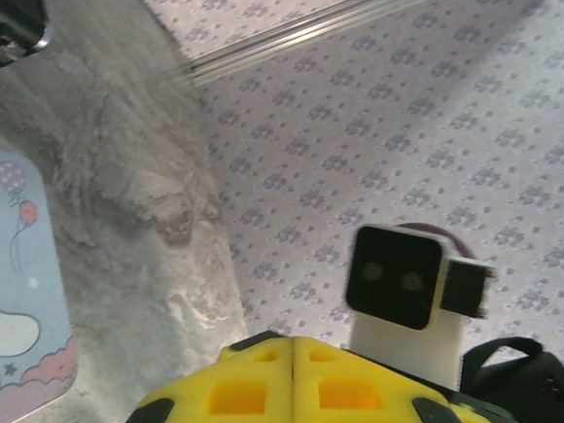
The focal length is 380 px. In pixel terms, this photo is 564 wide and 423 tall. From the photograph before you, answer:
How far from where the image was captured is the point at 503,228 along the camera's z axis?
2.225ft

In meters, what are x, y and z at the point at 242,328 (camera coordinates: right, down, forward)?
(-0.066, 0.197, 0.642)

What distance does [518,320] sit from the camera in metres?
0.647

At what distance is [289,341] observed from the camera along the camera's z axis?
86 mm

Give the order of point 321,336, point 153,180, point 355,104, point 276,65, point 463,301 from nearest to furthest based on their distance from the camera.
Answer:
point 463,301 → point 153,180 → point 321,336 → point 355,104 → point 276,65

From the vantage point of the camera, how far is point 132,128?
48.6 cm

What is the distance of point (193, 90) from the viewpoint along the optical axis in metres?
0.766

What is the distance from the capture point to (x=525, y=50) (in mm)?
719

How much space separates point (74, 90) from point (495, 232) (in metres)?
0.684

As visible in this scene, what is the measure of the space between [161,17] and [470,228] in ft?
2.279

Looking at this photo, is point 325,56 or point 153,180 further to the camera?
point 325,56

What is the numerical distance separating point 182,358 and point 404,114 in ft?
1.973

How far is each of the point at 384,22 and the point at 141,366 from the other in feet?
2.554

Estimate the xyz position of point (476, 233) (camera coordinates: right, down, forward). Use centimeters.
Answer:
(35.5, 4.1, 68.7)

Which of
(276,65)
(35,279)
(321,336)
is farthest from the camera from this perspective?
(276,65)

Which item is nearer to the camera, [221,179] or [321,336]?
[321,336]

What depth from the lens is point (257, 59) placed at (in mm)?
852

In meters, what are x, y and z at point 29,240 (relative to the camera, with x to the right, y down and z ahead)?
(-0.130, 0.015, 0.196)

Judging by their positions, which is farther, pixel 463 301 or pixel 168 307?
pixel 168 307

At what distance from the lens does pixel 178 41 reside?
2.594 ft

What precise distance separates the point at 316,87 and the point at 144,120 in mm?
414

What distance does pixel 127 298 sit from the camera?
1.237 ft

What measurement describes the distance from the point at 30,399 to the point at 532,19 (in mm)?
931
